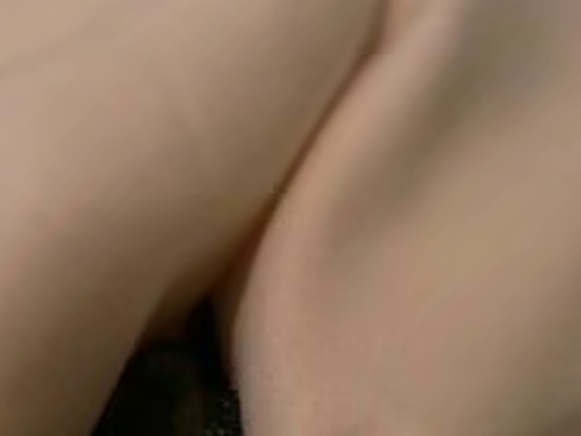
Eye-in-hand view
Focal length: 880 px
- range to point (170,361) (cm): 7
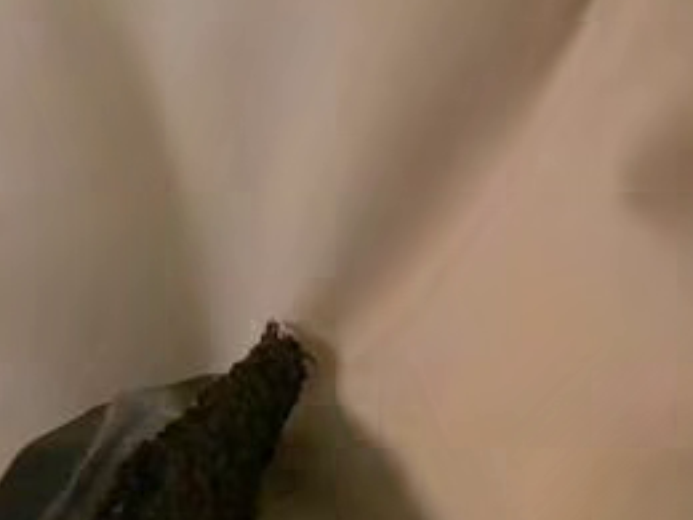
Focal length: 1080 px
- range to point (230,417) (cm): 9
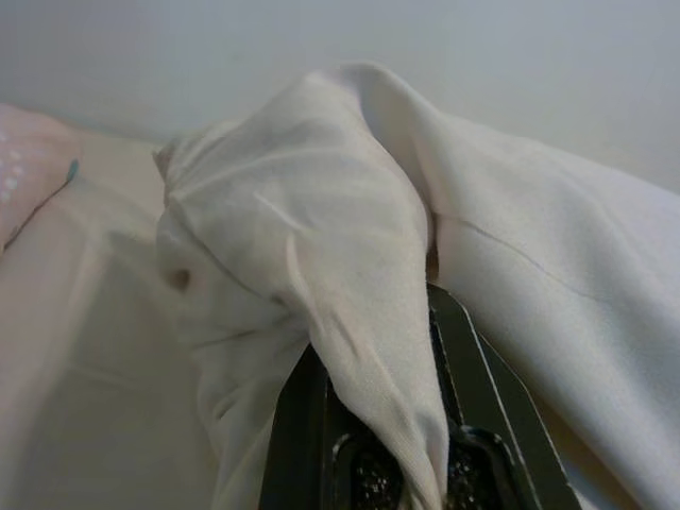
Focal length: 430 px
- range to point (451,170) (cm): 11
